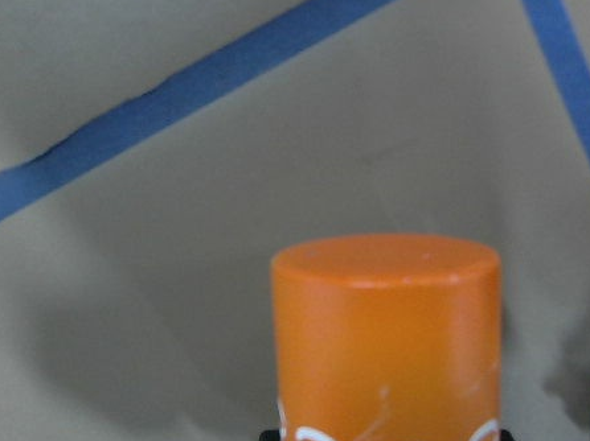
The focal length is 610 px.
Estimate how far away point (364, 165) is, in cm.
16.9
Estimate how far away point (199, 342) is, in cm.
17.1
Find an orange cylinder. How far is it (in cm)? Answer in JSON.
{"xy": [386, 376], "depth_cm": 10.7}
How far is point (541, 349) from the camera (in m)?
0.186
